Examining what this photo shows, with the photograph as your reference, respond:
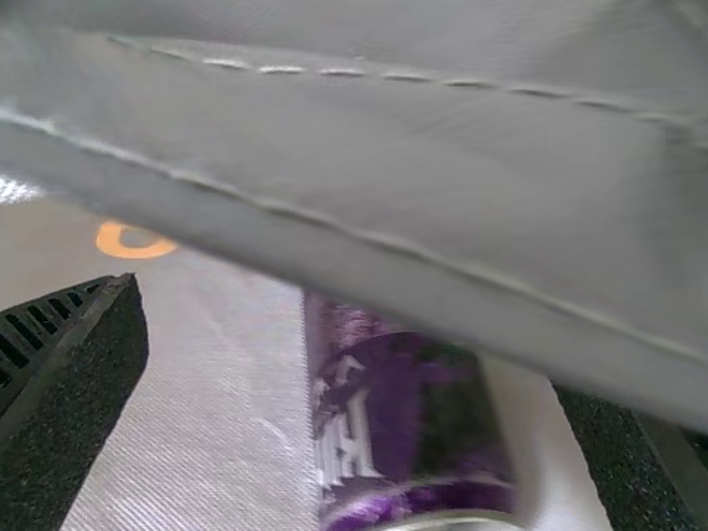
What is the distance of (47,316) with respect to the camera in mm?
97

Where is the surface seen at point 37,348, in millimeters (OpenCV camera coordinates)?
(-48, 13, 90)

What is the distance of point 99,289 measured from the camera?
10.7cm

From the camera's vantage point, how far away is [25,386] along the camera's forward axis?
81 mm

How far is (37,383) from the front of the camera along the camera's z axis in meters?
0.08

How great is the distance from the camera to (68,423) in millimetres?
88

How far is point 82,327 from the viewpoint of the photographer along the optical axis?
9.5 cm

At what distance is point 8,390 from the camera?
80 millimetres

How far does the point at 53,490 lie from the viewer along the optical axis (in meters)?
0.08

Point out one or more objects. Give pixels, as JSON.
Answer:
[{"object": "purple can", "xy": [406, 449]}]
